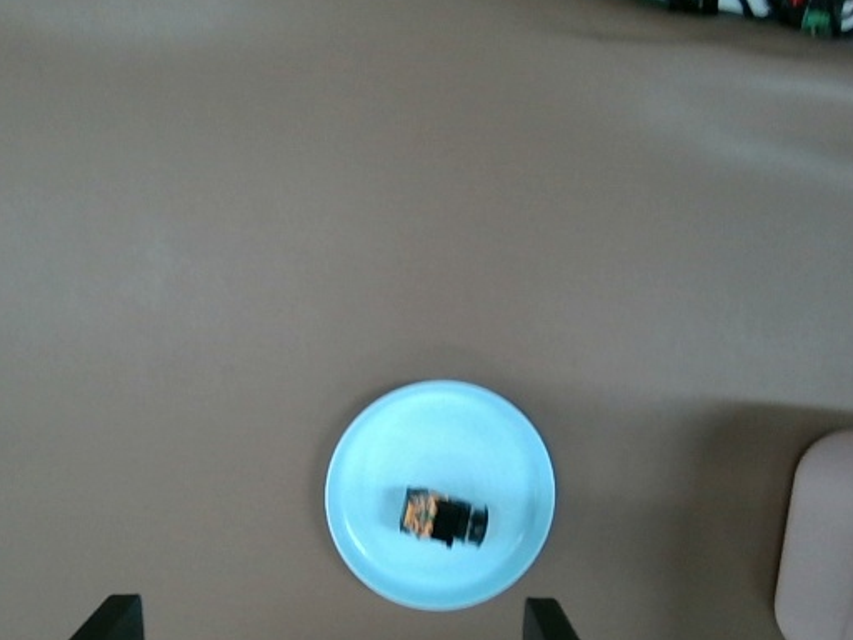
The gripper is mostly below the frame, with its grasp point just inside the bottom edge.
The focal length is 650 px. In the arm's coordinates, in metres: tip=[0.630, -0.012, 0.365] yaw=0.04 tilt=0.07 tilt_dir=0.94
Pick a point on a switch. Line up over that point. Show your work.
Switch: pixel (440, 517)
Where the gripper would land: (342, 452)
Error right in the image: about 0.076 m
Error up in the image: about -0.051 m
Image right, in the arm's axes = (cos(yaw), sin(yaw)) = (cos(0.04), sin(0.04)) = (0.999, 0.040)
Image up, in the arm's axes = (-sin(yaw), cos(yaw)) = (-0.040, 0.999)
Move = error right * image right + error up * image up = 0.076 * (0.999, 0.040) + (-0.051) * (-0.040, 0.999) = (0.078, -0.048) m
Goal = tip + move = (0.630, -0.012) + (0.078, -0.048) = (0.708, -0.060) m
Distance to move = sqrt(0.078^2 + (-0.048)^2) = 0.092 m
Lined up before the move (within 0.02 m)? 0.092 >= 0.02, so no
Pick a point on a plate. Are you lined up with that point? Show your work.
Plate: pixel (419, 442)
Where the gripper would land: (342, 452)
Error right in the image: about 0.063 m
Error up in the image: about 0.005 m
Image right, in the arm's axes = (cos(yaw), sin(yaw)) = (cos(0.04), sin(0.04)) = (0.999, 0.040)
Image up, in the arm's axes = (-sin(yaw), cos(yaw)) = (-0.040, 0.999)
Move = error right * image right + error up * image up = 0.063 * (0.999, 0.040) + 0.005 * (-0.040, 0.999) = (0.063, 0.008) m
Goal = tip + move = (0.630, -0.012) + (0.063, 0.008) = (0.693, -0.004) m
Distance to move = sqrt(0.063^2 + 0.008^2) = 0.064 m
Lined up (within 0.02 m)? 0.064 >= 0.02, so no
